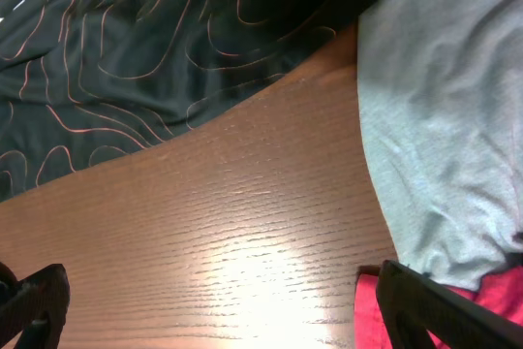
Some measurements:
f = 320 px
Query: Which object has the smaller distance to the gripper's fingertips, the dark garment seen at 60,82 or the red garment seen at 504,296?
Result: red garment
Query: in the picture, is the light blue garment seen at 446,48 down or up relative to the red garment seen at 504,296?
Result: up
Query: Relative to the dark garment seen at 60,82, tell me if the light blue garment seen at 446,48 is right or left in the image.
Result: right
